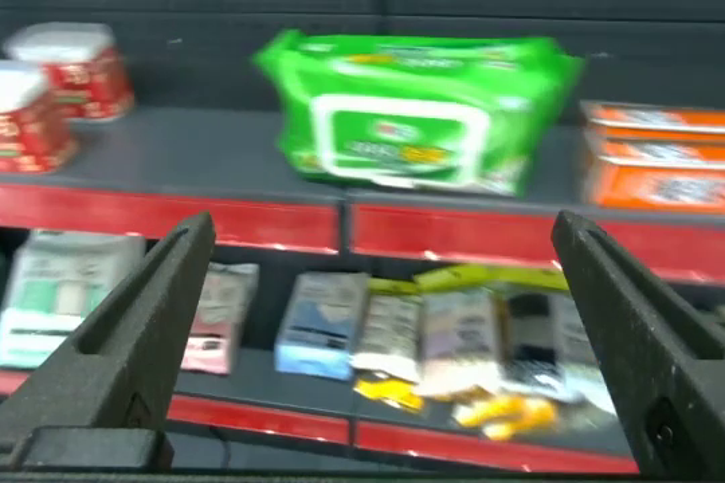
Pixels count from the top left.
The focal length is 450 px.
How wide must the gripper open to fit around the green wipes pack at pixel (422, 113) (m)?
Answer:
0.108 metres
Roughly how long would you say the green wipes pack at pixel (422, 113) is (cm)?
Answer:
18.5 centimetres
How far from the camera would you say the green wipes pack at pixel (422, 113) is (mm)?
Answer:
297 millimetres
